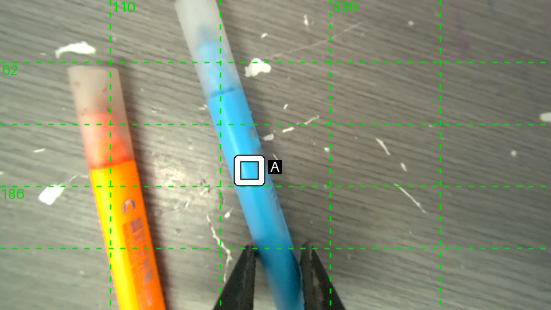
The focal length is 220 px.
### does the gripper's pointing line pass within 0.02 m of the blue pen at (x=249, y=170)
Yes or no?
no

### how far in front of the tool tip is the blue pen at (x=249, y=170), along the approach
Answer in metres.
0.007 m

